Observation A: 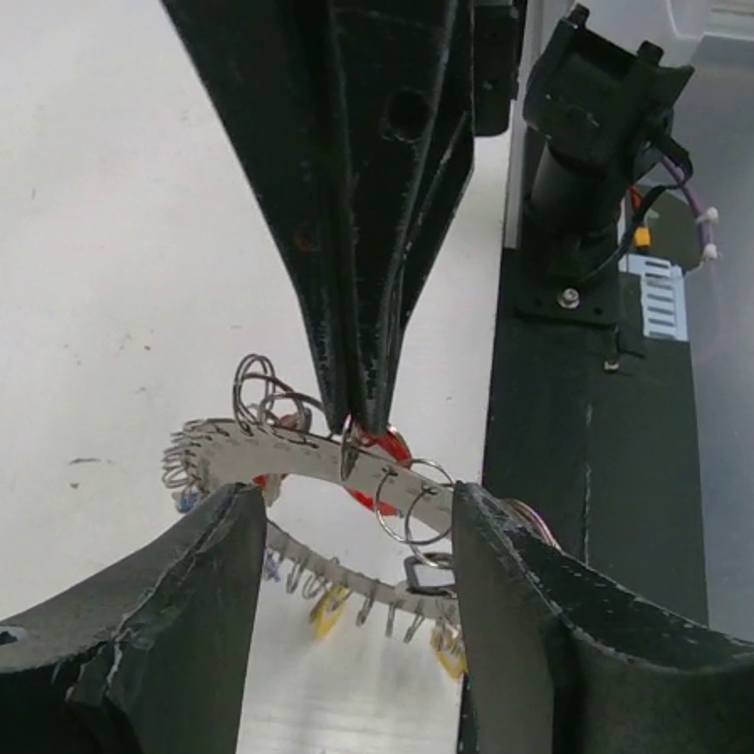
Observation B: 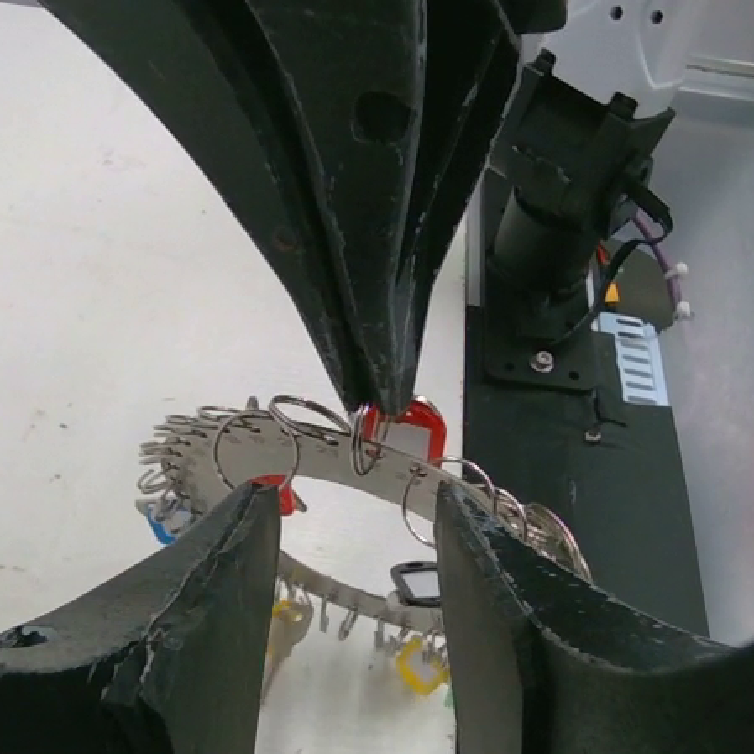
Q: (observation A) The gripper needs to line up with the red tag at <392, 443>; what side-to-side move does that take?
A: 0.9 cm right.
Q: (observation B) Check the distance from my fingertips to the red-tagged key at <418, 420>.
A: approx 3.4 cm
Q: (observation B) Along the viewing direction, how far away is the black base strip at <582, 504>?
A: About 39.8 cm from the camera.
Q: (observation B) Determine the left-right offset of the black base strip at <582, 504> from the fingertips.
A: Approximately 12.1 cm right.
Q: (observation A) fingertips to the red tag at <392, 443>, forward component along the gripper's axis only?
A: That'd be 3.1 cm.
